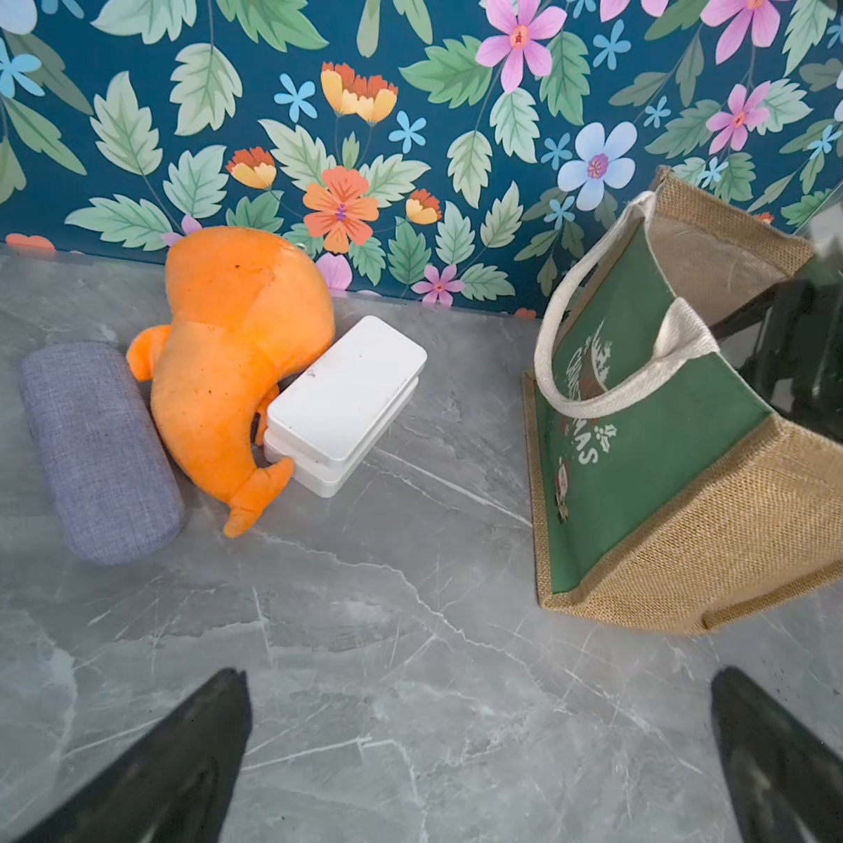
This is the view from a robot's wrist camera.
Is the grey case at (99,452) beyond where the jaws end up after a 10 inches advance along their pointing direction? (Y/N)
N
distance camera the cream handle
(Unit: inches) Roughly is fine.
about 10 inches
L/R offset to the cream handle from the tips (inches)? Roughly is fine.
right 4 inches
From fingertips to the orange plush, what's the distance (inches)? Roughly is fine.
about 12 inches
Distance from the jaw tips to the white box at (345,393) along the approach axis (inches)? Roughly is fine.
about 11 inches
The white box is on the left or the right of the end effector?
left
